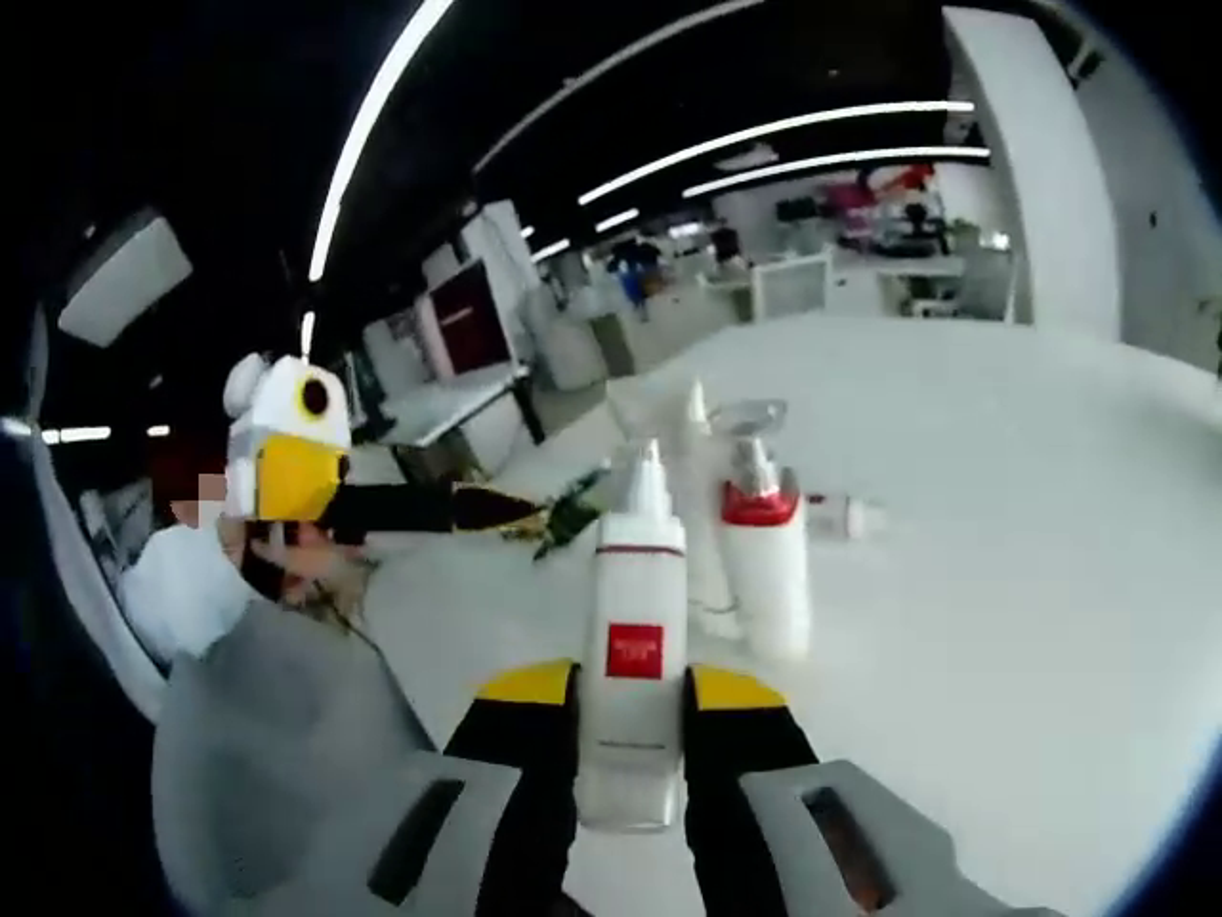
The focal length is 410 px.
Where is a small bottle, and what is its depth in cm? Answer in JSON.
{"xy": [631, 702], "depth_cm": 9.2}
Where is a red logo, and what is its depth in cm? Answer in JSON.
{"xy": [634, 644], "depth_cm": 10.1}
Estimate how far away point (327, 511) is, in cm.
17.6
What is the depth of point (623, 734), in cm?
8.7
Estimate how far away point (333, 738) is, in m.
0.22
